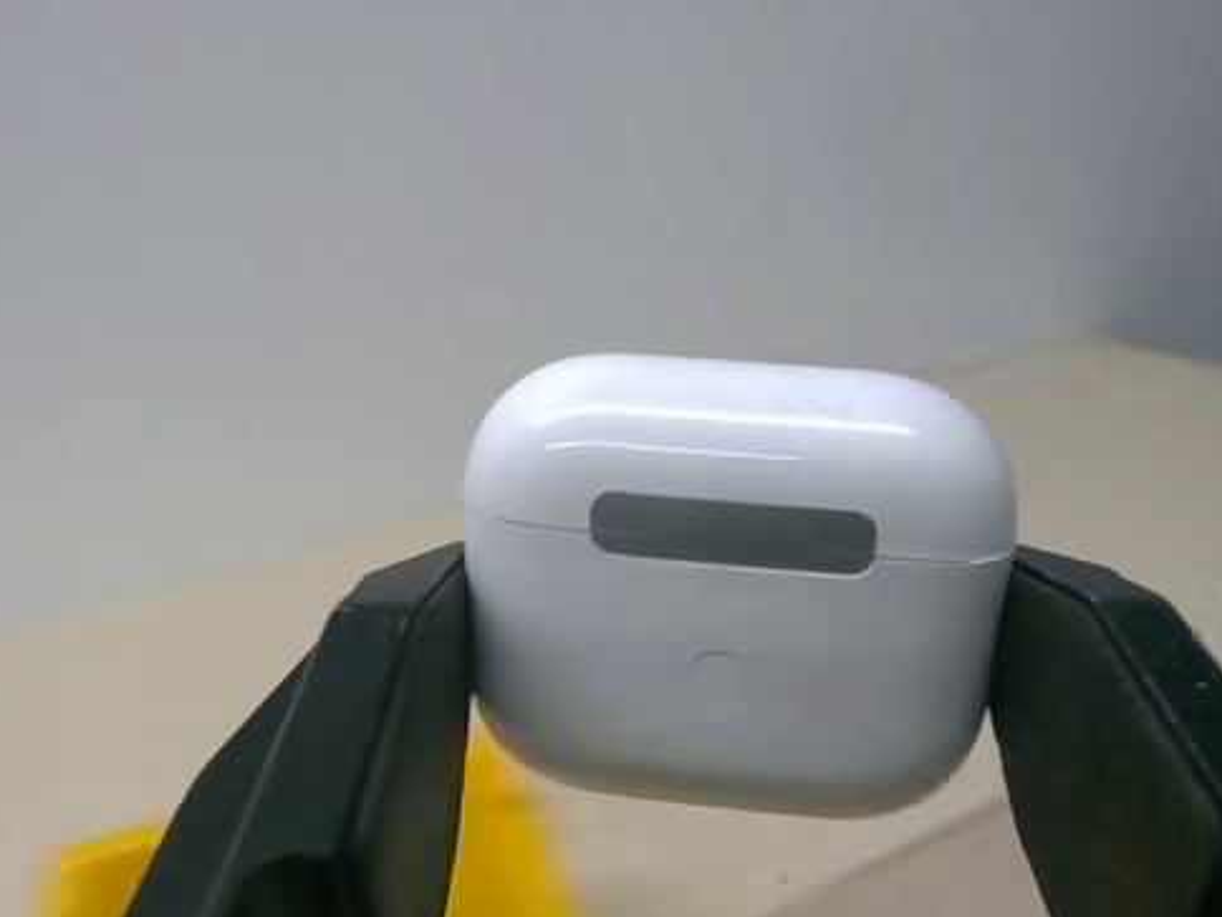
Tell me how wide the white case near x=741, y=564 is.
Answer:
1.9 inches.
